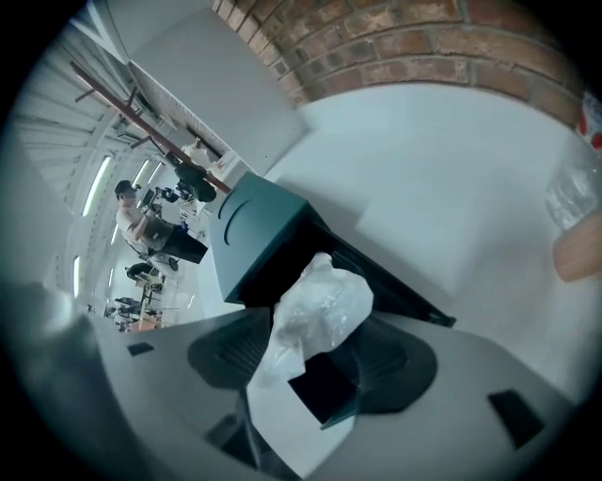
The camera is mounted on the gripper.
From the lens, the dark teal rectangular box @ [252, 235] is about 17.1 centimetres away.
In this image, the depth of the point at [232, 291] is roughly 14.8 centimetres.
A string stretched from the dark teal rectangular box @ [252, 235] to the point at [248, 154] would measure 30.0 centimetres.
